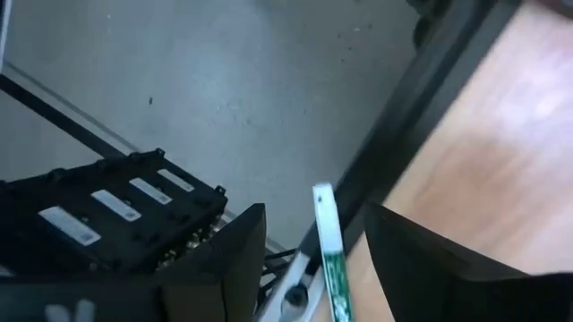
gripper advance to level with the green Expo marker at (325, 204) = 0.7 in
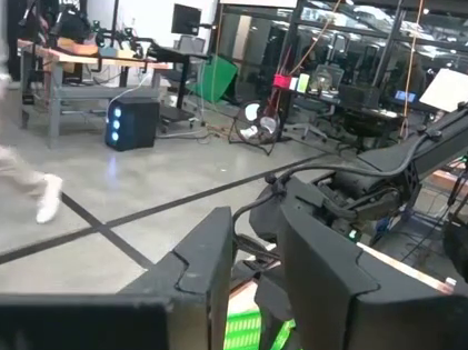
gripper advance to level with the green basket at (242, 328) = 11.6 in
